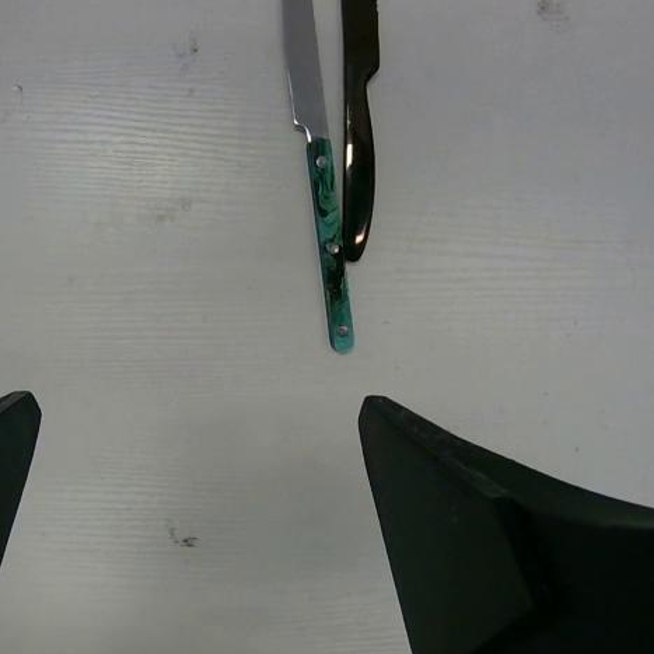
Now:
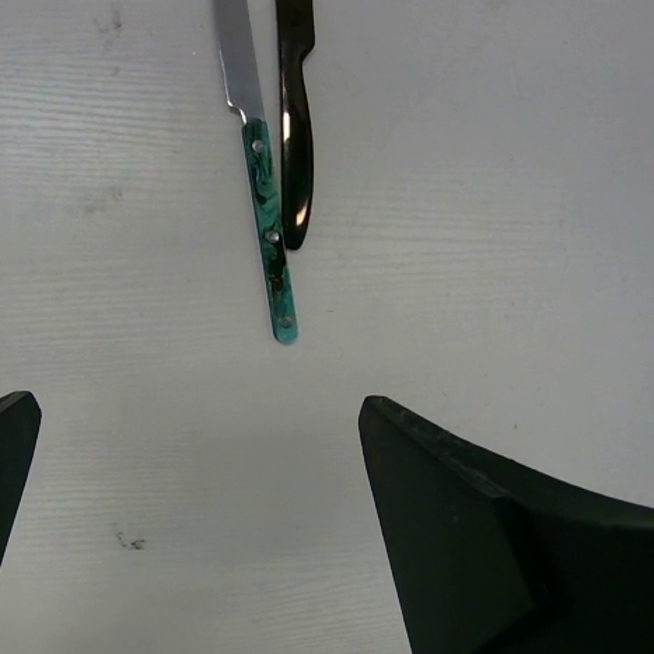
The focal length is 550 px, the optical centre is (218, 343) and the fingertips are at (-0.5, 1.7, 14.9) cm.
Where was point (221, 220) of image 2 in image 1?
[284, 232]
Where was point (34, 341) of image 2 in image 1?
[103, 339]
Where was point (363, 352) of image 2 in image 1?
[419, 364]
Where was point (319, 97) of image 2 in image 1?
[383, 117]
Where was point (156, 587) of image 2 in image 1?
[204, 586]
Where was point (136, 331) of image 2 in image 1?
[198, 334]
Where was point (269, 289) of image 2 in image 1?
[327, 299]
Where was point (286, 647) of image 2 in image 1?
out of view
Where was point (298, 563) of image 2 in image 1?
[346, 574]
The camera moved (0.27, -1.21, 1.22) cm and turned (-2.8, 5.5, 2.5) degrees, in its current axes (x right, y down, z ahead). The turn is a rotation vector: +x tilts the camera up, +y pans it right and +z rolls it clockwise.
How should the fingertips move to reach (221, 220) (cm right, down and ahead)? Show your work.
Same point in image 1: (284, 232)
Lens distortion: small
Without the rotation = (284, 232) rotated by (2.8, -5.5, -2.5) degrees = (226, 203)
Shift in y = 203 - 220 = -17 px
Pixels from centre = 203 - 343 = -140 px
Depth = (focal length × move down - pixels from centre × move ahead) / shift = (550 × (-1.21) - (-140) × 1.22) / (-17) = (-665.5 - (-170.8)) / (-17) = -494.7 / (-17) = 29.1 cm
Right of the camera = (x - centre x) × depth / focal length = (221 - 218) × 29.1 / 550 = 0.2 cm
Down from the camera = (y - centre y) × depth / focal length = (220 - 343) × 29.1 / 550 = -6.5 cm
From the fingertips = (right, down, depth) - fingertips = (0.2, -6.5, 29.1) - (-0.5, 1.7, 14.9) = (0.7, -8.2, 14.2) cm
If I closed now, would that point be between the fingertips? no
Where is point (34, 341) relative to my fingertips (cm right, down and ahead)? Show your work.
Same point in image 1: (103, 339)
Lens distortion: small
Without the rotation = (103, 339) rotated by (2.8, -5.5, -2.5) degrees = (46, 318)
Shift in y = 318 - 341 = -23 px
Pixels from centre = 318 - 343 = -25 px
Depth = (focal length × move down - pixels from centre × move ahead) / shift = (550 × (-1.21) - (-25) × 1.22) / (-23) = (-665.5 - (-30.5)) / (-23) = -635 / (-23) = 27.6 cm
Right of the camera = (x - centre x) × depth / focal length = (34 - 218) × 27.6 / 550 = -9.2 cm
Down from the camera = (y - centre y) × depth / focal length = (341 - 343) × 27.6 / 550 = -0.1 cm
From the fingertips = (right, down, depth) - fingertips = (-9.2, -0.1, 27.6) - (-0.5, 1.7, 14.9) = (-8.7, -1.8, 12.7) cm
If I closed now, would that point be between the fingertips? no
